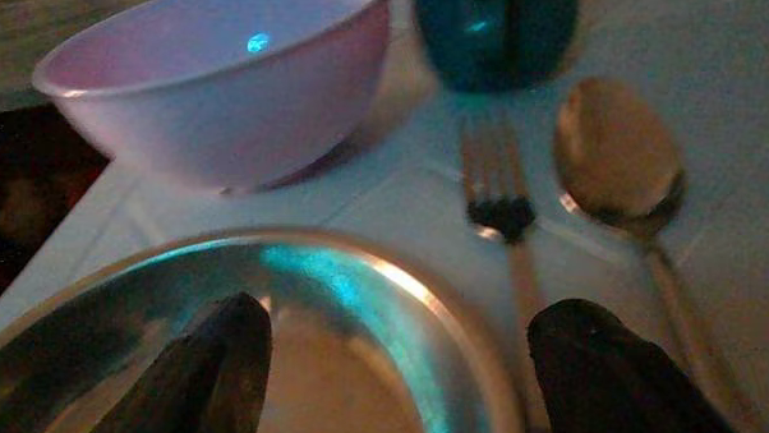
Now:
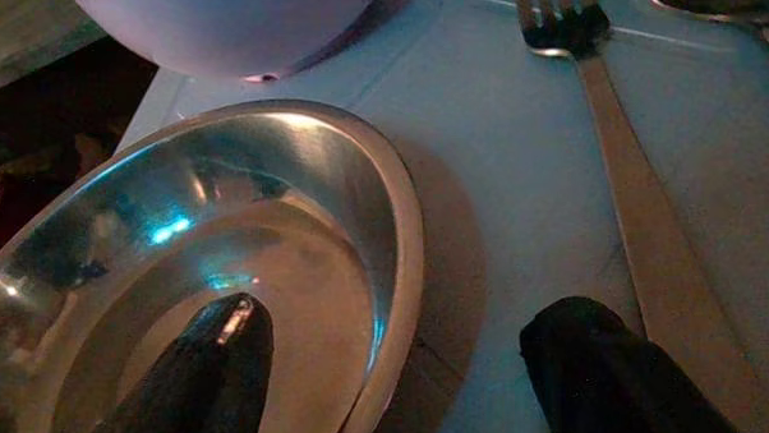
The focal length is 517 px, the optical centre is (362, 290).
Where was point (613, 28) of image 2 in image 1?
[538, 223]
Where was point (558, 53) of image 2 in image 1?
[492, 232]
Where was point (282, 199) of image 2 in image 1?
hidden
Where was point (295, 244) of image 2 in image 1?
hidden
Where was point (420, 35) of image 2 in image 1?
[379, 184]
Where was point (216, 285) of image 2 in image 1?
hidden
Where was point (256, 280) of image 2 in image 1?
hidden
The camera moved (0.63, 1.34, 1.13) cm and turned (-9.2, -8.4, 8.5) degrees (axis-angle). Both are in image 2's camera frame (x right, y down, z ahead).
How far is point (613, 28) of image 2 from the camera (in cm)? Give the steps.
Match in image 1: (538, 223)
Lens distortion: small
Without the rotation = (538, 223) rotated by (9.2, 8.4, -8.5) degrees = (617, 94)
Disparity in y = 94 - 28 = 66 px
Pixels from centre = 94 - 290 = -196 px
Depth = (focal length * move down - pixels from centre * move ahead) / disparity = (517 * 1.34 - (-196) * 1.13) / 66 = (692.78 - (-221.48)) / 66 = 914.26 / 66 = 13.9 cm
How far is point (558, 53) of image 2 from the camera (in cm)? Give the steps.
Match in image 1: (492, 232)
Lens distortion: small
Without the rotation = (492, 232) rotated by (9.2, 8.4, -8.5) degrees = (565, 114)
Disparity in y = 114 - 53 = 61 px
Pixels from centre = 114 - 290 = -176 px
Depth = (focal length * move down - pixels from centre * move ahead) / disparity = (517 * 1.34 - (-176) * 1.13) / 61 = (692.78 - (-198.88)) / 61 = 891.66 / 61 = 14.6 cm
